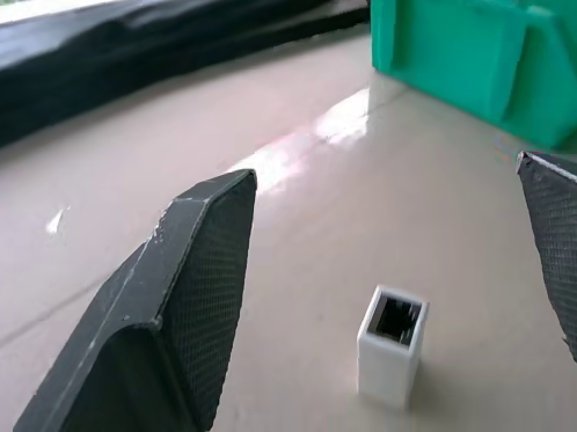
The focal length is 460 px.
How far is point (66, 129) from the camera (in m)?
0.289
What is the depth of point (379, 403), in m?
0.150
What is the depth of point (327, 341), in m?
0.168
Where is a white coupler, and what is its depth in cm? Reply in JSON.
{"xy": [393, 344], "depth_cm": 13.6}
